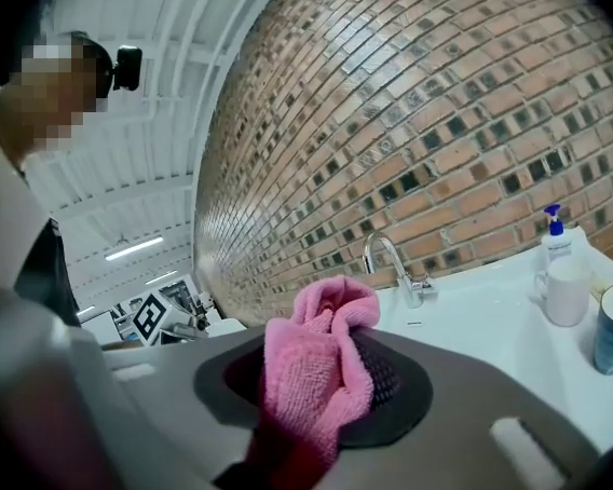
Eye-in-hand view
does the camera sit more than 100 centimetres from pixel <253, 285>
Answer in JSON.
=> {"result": true}
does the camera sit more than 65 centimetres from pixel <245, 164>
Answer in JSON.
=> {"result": true}
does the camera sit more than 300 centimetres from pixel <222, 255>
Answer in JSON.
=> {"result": false}
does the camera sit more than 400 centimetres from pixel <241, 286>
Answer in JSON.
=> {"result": false}
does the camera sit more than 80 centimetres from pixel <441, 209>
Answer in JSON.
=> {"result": false}
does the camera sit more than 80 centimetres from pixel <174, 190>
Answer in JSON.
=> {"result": true}
